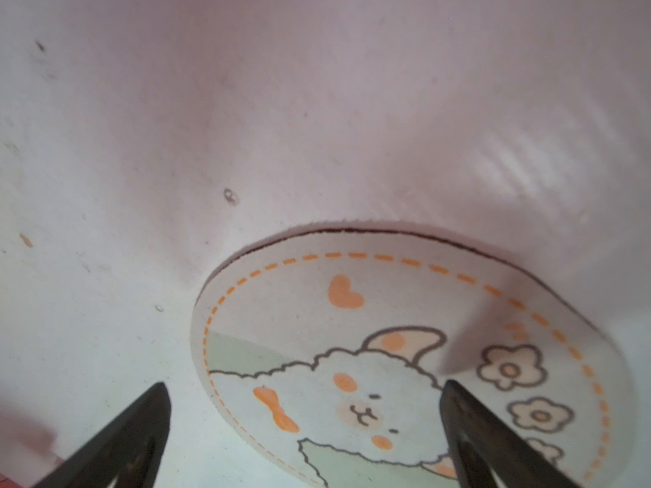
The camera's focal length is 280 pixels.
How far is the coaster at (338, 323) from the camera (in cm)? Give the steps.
Real size ≈ 16.9 cm
Opposite edges: (194, 359), (621, 359)
Size in pixels = 621 − 194 = 427 px
Distance from the camera = focal length × real size ÷ size in pixels = 280 × 16.9 ÷ 427 = 11.1 cm
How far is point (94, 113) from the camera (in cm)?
9.6
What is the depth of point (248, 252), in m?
0.105
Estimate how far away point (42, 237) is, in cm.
14.1
